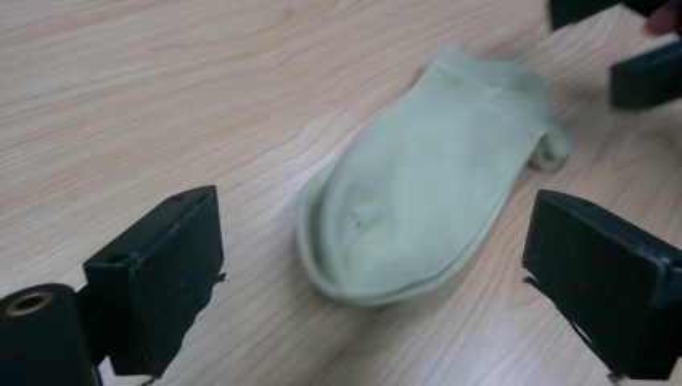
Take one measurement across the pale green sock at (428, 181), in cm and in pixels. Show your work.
Actual span ≈ 8.0 cm
Opposite edges: (371, 122), (483, 238)
Span in pixels = √((483 − 371)² + (238 − 122)²) = 161 px
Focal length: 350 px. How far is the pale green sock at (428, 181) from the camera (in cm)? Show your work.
Depth = focal length × actual span ÷ span in pixels = 350 × 8.0 ÷ 161 = 17.4 cm
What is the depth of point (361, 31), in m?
0.248
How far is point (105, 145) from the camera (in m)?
0.159
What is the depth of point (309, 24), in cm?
24.2
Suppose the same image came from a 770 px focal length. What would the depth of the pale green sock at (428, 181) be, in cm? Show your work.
Depth = focal length × actual span ÷ span in pixels = 770 × 8.0 ÷ 161 = 38.3 cm
